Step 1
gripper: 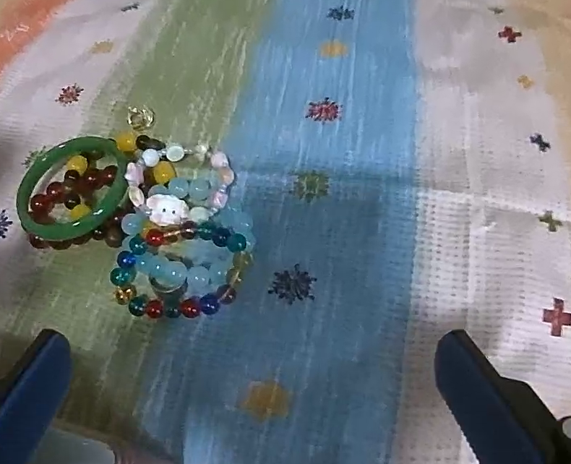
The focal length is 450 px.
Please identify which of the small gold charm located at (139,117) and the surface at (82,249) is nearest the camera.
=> the surface at (82,249)
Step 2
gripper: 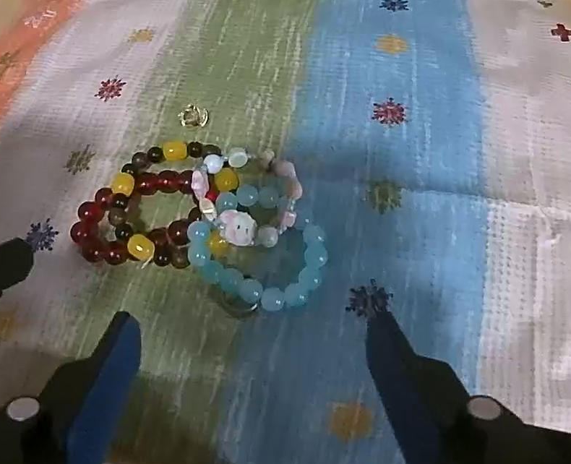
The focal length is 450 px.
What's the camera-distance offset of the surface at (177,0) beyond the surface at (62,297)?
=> approximately 10.7 centimeters
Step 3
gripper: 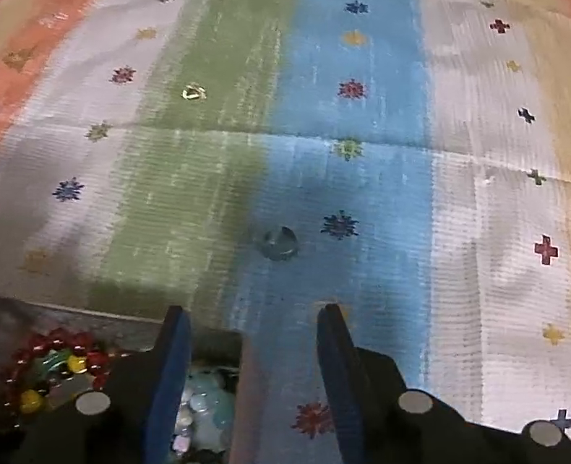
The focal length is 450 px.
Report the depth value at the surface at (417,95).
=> approximately 31.9 centimeters
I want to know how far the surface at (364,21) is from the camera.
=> approximately 36.5 centimeters
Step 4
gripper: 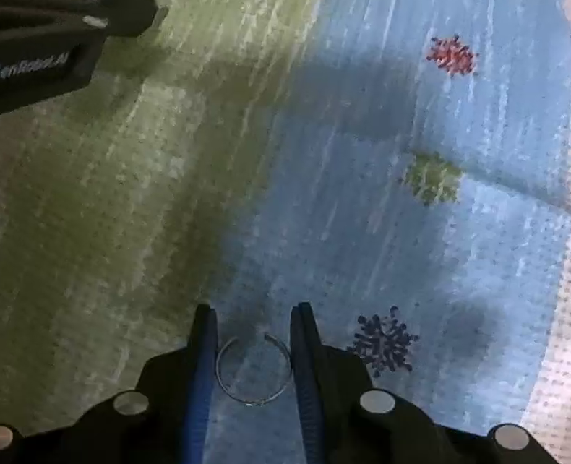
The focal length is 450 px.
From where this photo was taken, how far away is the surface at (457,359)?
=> approximately 13.2 centimeters
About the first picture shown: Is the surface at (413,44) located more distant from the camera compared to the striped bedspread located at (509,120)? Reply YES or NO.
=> YES
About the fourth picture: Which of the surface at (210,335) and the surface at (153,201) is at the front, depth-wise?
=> the surface at (210,335)
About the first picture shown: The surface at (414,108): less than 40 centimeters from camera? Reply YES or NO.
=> YES
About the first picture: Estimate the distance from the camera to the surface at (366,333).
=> approximately 20.2 centimeters
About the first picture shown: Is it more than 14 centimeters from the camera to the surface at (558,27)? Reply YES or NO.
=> YES
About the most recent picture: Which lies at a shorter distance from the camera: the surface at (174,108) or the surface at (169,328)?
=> the surface at (169,328)
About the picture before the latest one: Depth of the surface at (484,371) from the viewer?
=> approximately 22.1 centimeters
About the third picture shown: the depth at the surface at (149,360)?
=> approximately 9.3 centimeters
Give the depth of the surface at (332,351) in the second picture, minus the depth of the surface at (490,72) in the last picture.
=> 4.0 centimeters
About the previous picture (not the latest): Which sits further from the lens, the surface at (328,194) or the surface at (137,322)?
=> the surface at (328,194)
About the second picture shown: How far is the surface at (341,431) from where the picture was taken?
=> approximately 18.3 centimeters
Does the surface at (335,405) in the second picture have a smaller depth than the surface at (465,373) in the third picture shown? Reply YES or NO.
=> YES
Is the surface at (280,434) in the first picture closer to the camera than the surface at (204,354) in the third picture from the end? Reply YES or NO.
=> YES
